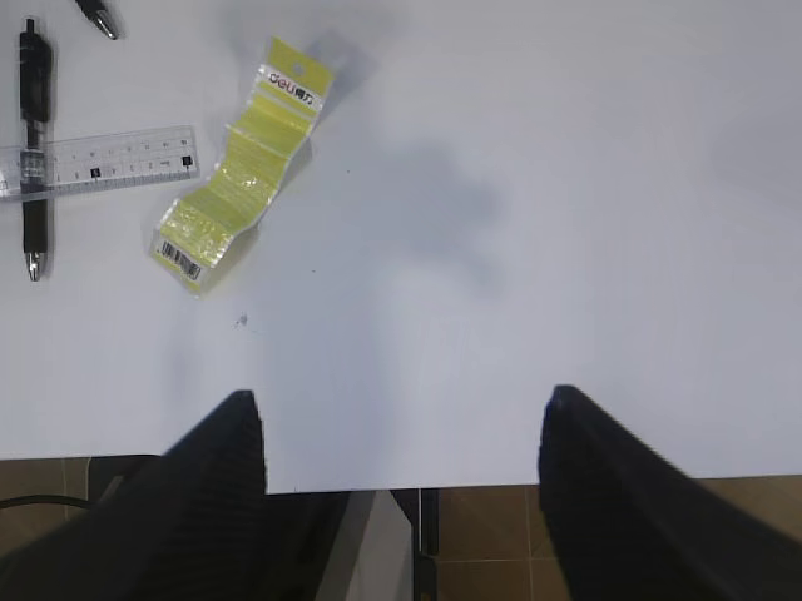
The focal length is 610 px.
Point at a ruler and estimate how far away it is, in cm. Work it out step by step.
Location: (115, 162)
Endpoints: (93, 136), (100, 190)
Size in the image = √((100 - 93)² + (190 - 136)²) = 54 px
Physical size ≈ 3.1 cm
Distance = focal length · physical size / size in the image = 610 · 3.1 / 54 = 35.0 cm
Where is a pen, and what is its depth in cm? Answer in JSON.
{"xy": [34, 50], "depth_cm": 34.5}
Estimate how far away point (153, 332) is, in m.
0.352
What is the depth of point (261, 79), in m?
0.333
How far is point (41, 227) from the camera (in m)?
0.348
